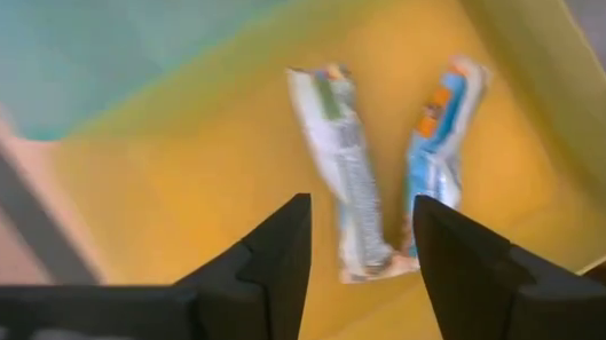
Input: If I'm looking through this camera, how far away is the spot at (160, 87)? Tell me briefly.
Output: Looks like 7.1 in.
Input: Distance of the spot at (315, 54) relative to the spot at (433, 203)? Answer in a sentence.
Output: They're about 6.4 in apart.
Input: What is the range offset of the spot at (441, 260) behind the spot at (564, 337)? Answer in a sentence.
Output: The gap is 1.5 in.
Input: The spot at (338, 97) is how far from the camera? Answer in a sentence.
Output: That's 8.2 in.
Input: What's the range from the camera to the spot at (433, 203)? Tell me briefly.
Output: About 3.8 in from the camera.
